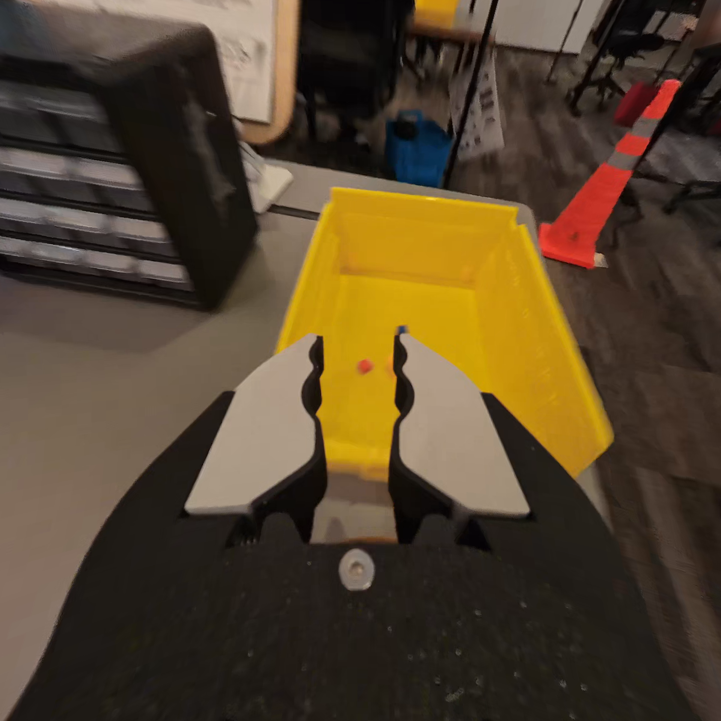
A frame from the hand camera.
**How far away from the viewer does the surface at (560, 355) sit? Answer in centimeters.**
Roughly 22.7 centimeters from the viewpoint.

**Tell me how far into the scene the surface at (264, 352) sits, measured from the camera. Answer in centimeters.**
Depth: 33.0 centimeters.

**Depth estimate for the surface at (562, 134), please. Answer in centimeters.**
Looks like 274.0 centimeters.

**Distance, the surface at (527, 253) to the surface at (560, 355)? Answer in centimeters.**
Around 12.3 centimeters.

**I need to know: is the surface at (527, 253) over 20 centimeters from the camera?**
yep

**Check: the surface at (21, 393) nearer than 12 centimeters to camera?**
nope

